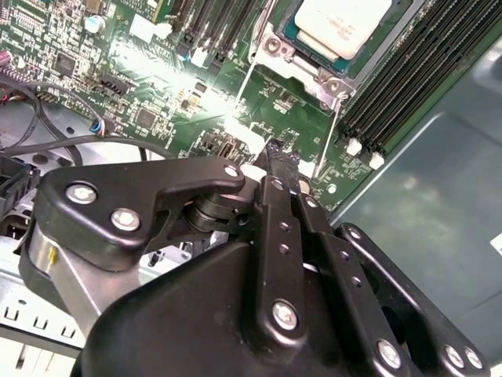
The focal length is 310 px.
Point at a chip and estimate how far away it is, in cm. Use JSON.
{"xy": [65, 63], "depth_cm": 19.7}
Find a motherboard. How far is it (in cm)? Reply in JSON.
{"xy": [196, 78], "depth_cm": 20.1}
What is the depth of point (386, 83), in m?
0.199
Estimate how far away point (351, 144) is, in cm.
20.8
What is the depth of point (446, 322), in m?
0.092
